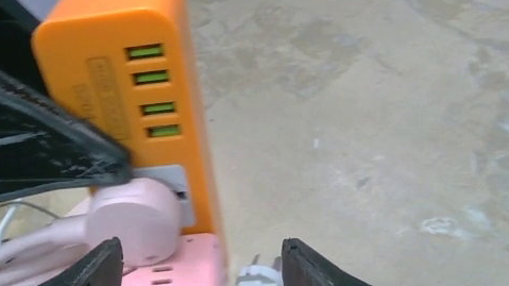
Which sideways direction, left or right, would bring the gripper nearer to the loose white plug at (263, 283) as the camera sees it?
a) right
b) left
a
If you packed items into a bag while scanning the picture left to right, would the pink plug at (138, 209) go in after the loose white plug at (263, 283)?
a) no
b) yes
a
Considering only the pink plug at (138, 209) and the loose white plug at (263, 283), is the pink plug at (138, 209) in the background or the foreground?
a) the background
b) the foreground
b
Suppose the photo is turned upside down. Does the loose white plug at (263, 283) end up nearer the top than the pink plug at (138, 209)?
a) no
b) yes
b
